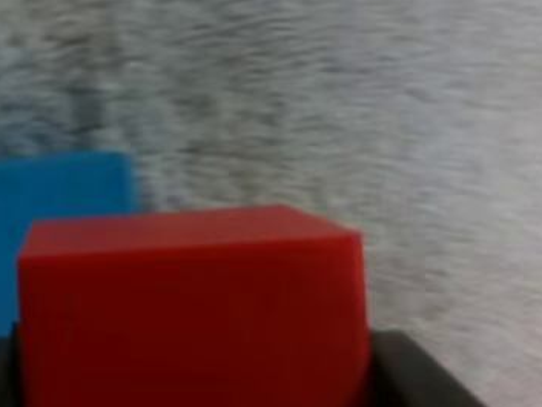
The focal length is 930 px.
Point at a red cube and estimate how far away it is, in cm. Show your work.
Location: (197, 343)
Edge pixels: (21, 351), (367, 347)
Size in pixels = sqrt((367 - 21)^2 + (351 - 347)^2) = 346 px
Physical size ≈ 3.5 cm
Depth = focal length * physical size / size in pixels = 930 * 3.5 / 346 = 9.4 cm
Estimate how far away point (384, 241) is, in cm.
22.9
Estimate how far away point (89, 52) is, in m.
0.208
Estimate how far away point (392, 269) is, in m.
0.229
